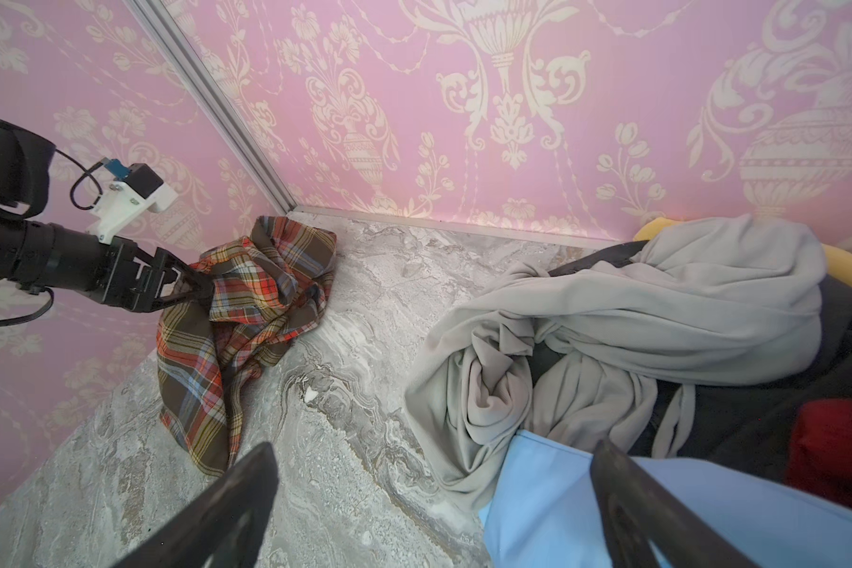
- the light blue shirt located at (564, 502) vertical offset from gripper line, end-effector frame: down by 11.0 centimetres
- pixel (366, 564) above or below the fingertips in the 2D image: below
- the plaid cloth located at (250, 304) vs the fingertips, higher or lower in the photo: higher
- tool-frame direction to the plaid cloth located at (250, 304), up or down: down
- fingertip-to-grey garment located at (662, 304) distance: 23.5 centimetres
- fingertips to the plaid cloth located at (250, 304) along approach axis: 32.0 centimetres
